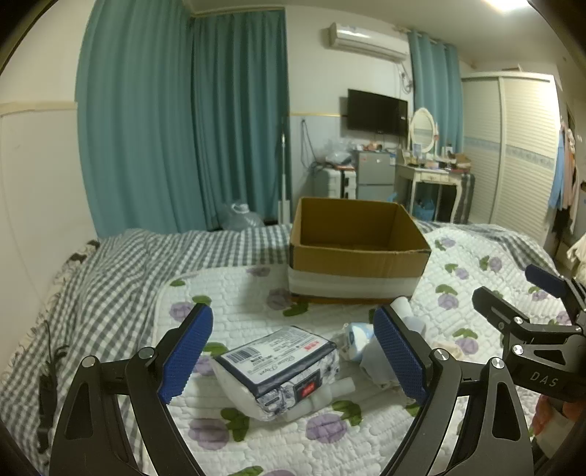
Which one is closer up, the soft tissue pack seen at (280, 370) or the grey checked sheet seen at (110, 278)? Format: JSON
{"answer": "soft tissue pack"}
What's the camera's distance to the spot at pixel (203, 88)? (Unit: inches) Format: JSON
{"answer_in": 64}
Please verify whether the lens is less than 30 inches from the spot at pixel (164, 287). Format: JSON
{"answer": true}
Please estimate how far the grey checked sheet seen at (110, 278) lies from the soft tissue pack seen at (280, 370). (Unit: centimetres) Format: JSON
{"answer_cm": 35}
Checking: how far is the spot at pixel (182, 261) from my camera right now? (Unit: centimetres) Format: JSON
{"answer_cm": 43}
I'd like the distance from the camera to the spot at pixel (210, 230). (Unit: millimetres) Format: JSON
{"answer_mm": 2168}
